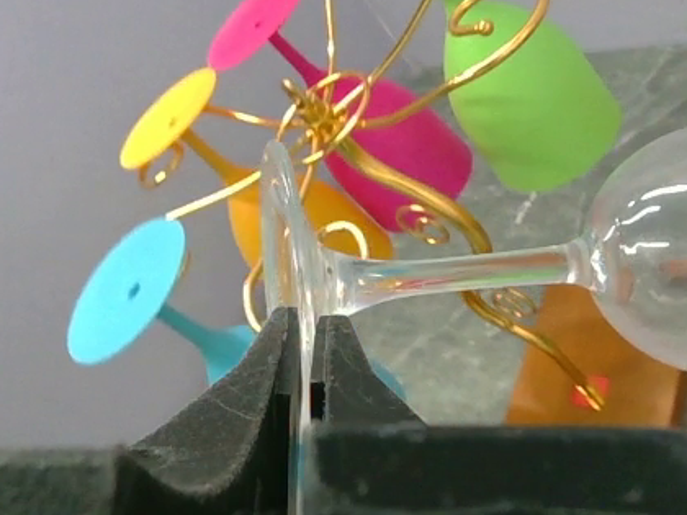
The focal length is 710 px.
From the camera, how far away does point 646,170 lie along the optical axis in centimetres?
17.4

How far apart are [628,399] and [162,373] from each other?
0.51 m

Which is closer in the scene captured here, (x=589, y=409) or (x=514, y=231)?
(x=589, y=409)

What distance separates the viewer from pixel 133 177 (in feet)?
2.46

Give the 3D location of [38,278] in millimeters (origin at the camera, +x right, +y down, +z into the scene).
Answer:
(-303, 21, 702)

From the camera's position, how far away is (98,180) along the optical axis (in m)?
0.73

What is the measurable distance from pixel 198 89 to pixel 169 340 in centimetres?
45.6

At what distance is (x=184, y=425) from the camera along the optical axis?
8.7 centimetres

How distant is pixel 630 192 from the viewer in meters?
0.17

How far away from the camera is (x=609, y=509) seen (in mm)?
32

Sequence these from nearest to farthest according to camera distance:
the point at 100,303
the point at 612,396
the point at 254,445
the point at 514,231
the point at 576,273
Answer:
the point at 254,445 < the point at 576,273 < the point at 100,303 < the point at 612,396 < the point at 514,231

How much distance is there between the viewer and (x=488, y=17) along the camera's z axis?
1.198ft

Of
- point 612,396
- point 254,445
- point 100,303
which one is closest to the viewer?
point 254,445

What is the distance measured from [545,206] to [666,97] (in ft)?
0.48

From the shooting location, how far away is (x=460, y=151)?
1.533 feet

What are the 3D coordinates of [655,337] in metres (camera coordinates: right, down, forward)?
(0.074, 0.019, 0.168)

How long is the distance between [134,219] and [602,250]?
2.143 feet

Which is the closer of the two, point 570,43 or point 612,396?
point 570,43

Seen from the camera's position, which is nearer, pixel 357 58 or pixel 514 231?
pixel 514 231

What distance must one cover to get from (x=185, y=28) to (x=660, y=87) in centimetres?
48.7

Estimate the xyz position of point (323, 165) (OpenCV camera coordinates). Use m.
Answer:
(-0.013, -0.059, 0.457)

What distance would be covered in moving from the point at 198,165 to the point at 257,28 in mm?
414

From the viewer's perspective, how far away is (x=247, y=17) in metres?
0.42
